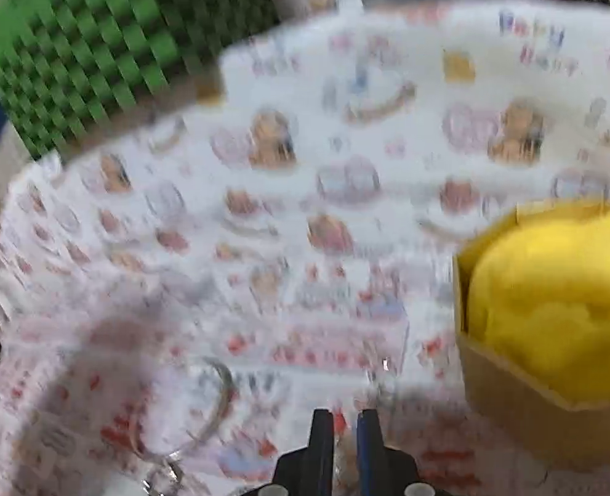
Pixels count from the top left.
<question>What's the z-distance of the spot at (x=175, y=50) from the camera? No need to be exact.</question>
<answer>16 cm</answer>
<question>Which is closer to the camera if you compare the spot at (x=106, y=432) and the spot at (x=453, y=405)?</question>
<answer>the spot at (x=453, y=405)</answer>
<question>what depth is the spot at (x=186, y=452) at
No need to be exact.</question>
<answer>16 cm</answer>
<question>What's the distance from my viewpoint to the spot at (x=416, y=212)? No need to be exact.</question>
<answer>21 cm</answer>
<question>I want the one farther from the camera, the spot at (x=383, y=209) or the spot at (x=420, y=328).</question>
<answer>the spot at (x=383, y=209)</answer>
